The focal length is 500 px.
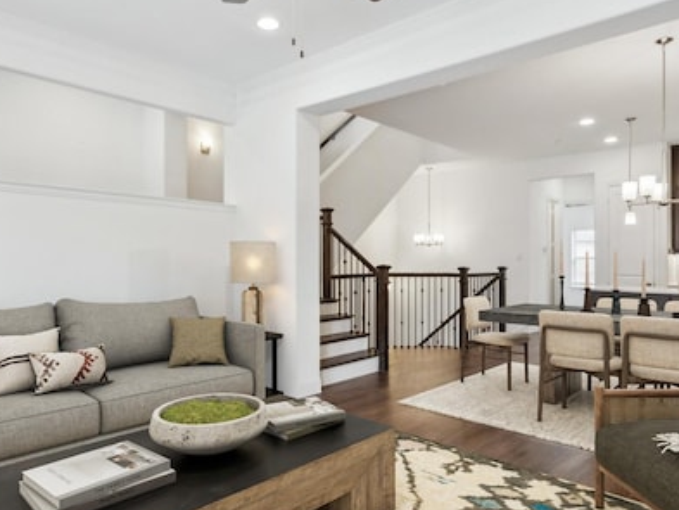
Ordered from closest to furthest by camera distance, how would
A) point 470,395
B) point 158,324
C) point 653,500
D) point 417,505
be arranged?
point 653,500 → point 417,505 → point 158,324 → point 470,395

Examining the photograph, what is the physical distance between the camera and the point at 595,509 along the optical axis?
241cm

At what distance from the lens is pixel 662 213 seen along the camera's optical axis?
7139 mm

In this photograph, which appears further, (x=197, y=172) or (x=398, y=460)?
(x=197, y=172)

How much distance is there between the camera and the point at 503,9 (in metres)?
3.12

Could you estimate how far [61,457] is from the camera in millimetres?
1984

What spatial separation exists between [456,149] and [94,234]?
5461mm

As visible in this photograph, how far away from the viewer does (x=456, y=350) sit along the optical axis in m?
6.62

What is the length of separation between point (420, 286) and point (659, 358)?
619 centimetres

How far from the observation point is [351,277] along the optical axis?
5804mm

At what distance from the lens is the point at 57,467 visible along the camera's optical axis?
1713mm

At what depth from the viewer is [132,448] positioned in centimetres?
193

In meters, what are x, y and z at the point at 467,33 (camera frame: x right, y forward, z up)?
(0.83, 3.29, 1.44)

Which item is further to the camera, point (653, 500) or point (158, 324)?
point (158, 324)

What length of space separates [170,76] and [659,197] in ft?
14.7

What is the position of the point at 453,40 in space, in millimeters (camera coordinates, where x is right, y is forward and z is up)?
(754, 3355, 1422)

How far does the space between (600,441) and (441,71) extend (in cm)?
248

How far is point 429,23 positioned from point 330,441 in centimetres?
279

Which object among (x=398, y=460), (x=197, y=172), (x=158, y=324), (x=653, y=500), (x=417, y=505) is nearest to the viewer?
(x=653, y=500)

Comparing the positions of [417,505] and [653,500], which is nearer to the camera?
[653,500]

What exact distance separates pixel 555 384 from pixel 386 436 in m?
2.56

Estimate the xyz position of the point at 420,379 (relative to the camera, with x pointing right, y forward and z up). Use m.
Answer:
(0.80, 4.97, -1.24)

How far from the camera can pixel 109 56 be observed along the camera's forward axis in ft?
13.1
